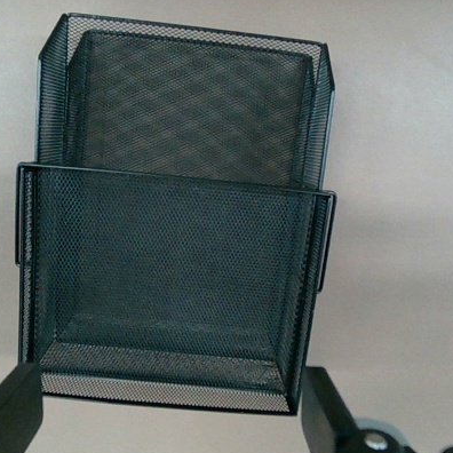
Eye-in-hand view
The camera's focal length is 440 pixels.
### need to line the fingers up with the basket at pixel <168, 287>, which way, left or right?
left

